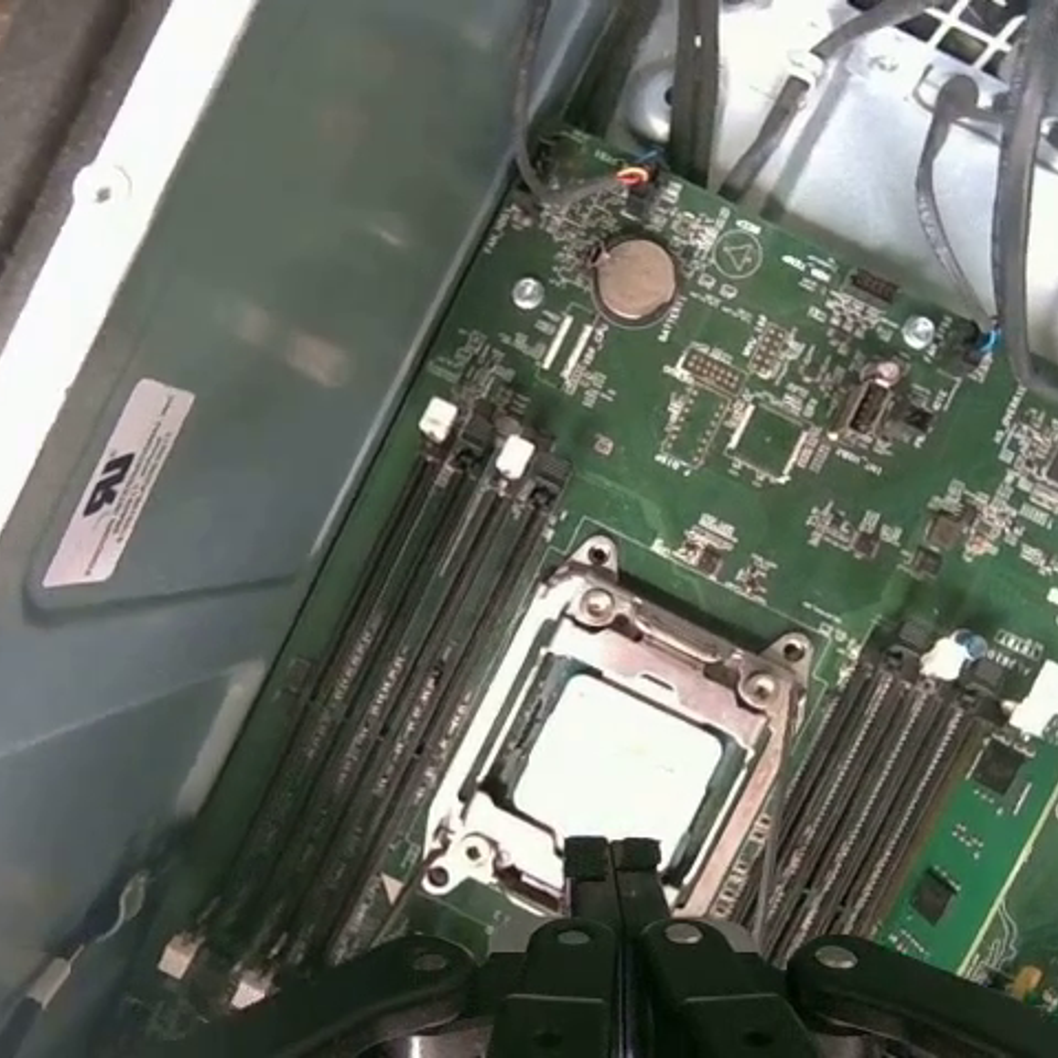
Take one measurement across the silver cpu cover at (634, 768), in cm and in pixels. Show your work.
Actual size ~ 7.7 cm
Endpoints: (483, 699), (755, 824)
Size in pixels = sqrt((755 - 483)**2 + (824 - 699)**2) = 299 px
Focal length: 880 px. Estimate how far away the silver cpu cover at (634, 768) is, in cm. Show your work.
Distance from the camera = focal length * actual size / size in pixels = 880 * 7.7 / 299 = 22.7 cm
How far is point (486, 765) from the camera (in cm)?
22.1
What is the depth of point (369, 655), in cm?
22.4
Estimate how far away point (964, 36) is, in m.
0.219
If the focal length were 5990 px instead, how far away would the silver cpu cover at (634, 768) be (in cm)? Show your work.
Distance from the camera = focal length * actual size / size in pixels = 5990 * 7.7 / 299 = 154.3 cm
